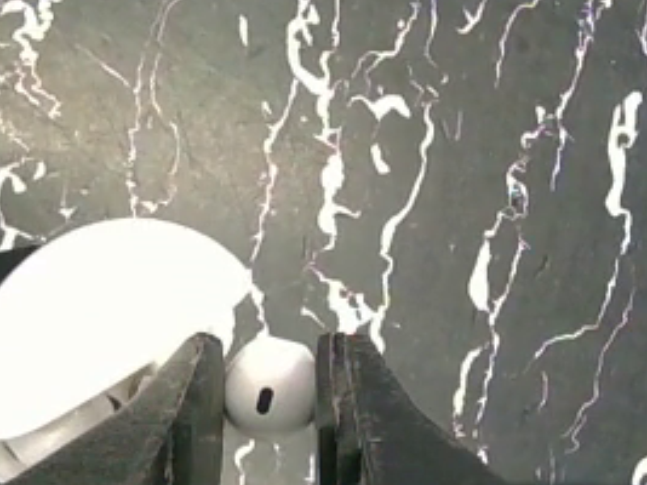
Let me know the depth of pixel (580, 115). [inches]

15.4

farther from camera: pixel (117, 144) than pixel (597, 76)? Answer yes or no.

no

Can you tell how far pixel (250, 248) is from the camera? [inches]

13.5

